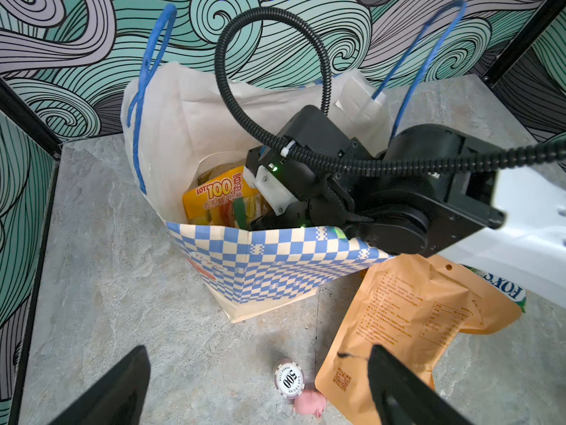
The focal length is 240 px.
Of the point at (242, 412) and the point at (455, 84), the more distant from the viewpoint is the point at (455, 84).
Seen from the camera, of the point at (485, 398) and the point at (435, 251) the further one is the point at (485, 398).
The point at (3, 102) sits 41.4 centimetres from the camera.
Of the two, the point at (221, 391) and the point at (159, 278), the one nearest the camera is the point at (221, 391).
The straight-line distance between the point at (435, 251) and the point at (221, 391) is 34.4 centimetres.
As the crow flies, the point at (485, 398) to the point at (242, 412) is 36.7 centimetres.
